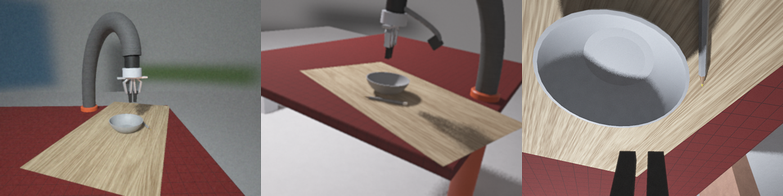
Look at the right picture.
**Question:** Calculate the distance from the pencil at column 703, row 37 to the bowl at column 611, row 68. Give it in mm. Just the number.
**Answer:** 95

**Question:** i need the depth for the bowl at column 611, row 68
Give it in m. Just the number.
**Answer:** 0.203

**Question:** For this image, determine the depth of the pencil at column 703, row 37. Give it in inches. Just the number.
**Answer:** 6.8

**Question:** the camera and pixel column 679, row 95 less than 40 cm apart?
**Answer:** Yes.

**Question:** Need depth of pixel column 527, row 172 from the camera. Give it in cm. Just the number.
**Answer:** 40.8

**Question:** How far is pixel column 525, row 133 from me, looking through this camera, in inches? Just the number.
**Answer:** 11.8

